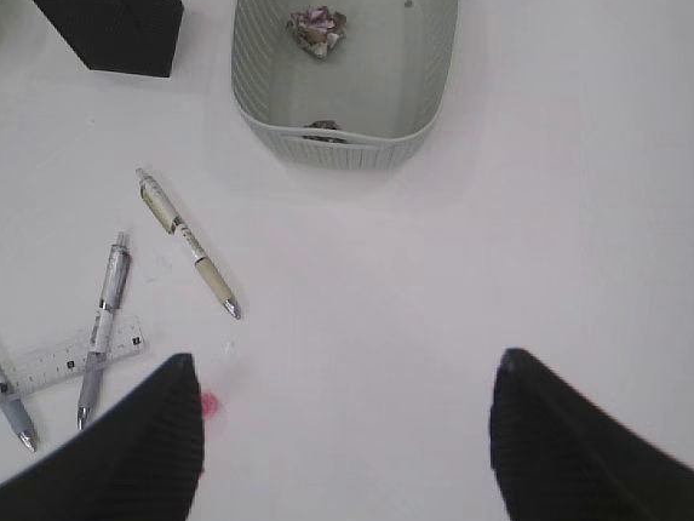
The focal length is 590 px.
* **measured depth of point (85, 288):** 46.9 cm
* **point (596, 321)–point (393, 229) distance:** 17.1 cm
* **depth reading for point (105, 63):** 49.8 cm
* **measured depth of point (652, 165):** 48.7 cm
